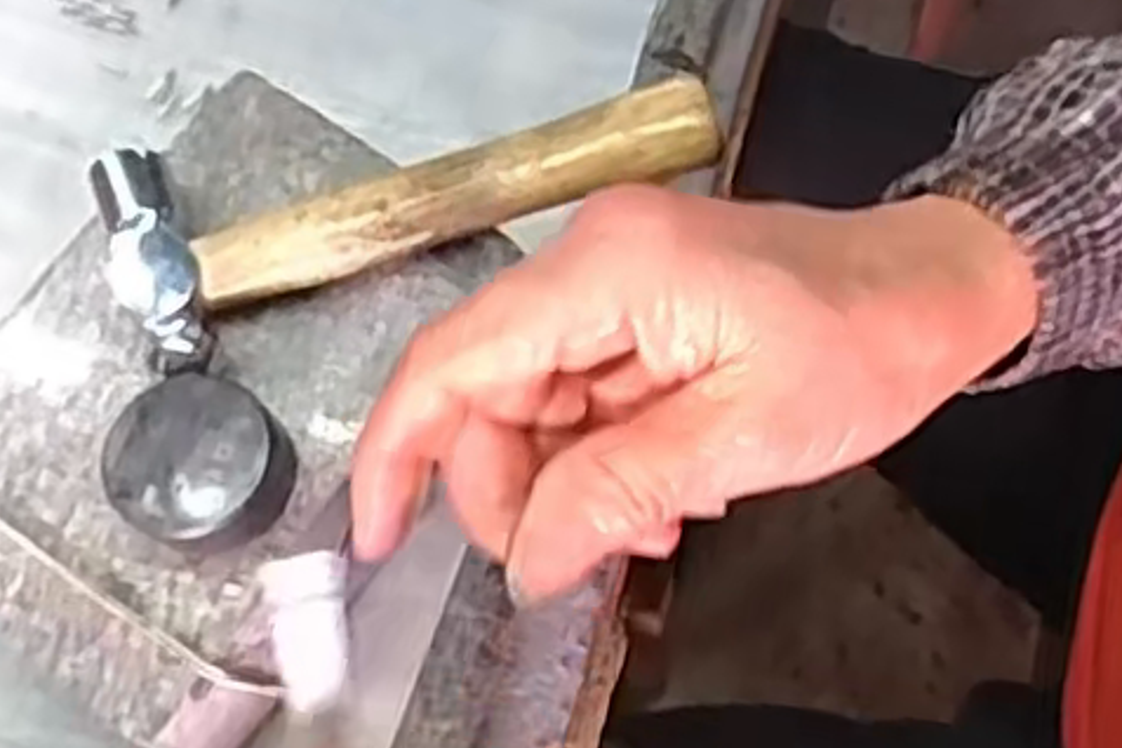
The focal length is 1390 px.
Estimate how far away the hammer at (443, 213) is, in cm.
35.2
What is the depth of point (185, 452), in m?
0.313
